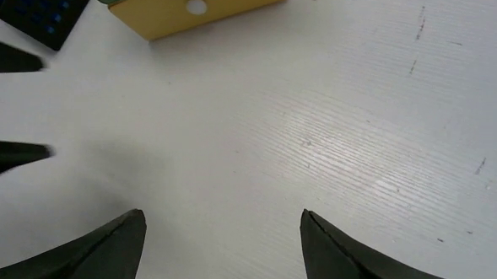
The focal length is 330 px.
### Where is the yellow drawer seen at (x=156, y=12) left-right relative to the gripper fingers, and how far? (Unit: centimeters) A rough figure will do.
left 8 centimetres

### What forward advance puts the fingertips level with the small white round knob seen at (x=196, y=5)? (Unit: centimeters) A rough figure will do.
28 centimetres

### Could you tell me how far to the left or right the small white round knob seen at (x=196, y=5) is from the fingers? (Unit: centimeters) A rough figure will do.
left 4 centimetres

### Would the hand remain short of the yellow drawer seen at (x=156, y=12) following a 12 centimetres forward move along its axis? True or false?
true

